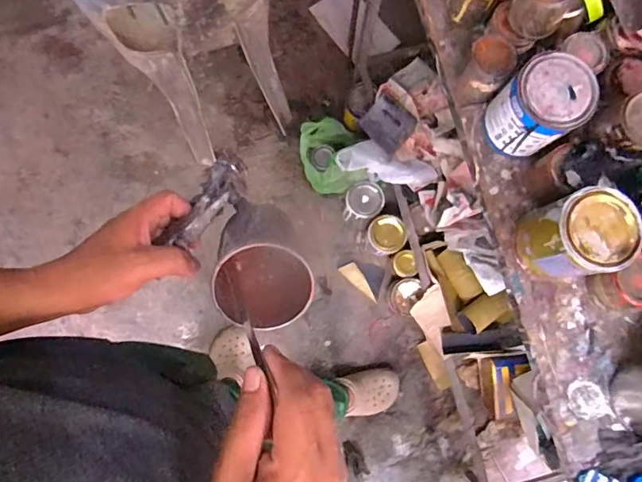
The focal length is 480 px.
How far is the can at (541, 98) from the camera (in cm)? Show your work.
Endpoints: (497, 152), (586, 63)
True size ≈ 17.6 cm
Size in pixels = √((586 - 497)² + (152 - 63)²) = 126 px
Depth = focal length · true size / size in pixels = 480 · 17.6 / 126 = 67.0 cm
